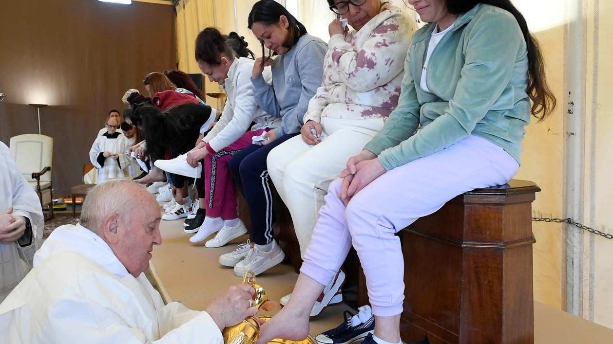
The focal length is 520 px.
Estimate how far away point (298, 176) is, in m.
1.562
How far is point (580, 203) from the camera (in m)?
1.763
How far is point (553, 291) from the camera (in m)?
1.872
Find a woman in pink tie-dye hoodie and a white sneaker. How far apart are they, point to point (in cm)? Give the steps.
Woman in pink tie-dye hoodie: at (345, 92), depth ≈ 170.8 cm
White sneaker: at (259, 260), depth ≈ 187.8 cm
Offset across the image ≈ 65.5 cm
Depth offset = 187.8 - 170.8 = 17.0 cm
Distance = sqrt(offset across the image^2 + depth offset^2) = sqrt(65.5^2 + 17.0^2) = 67.7 cm
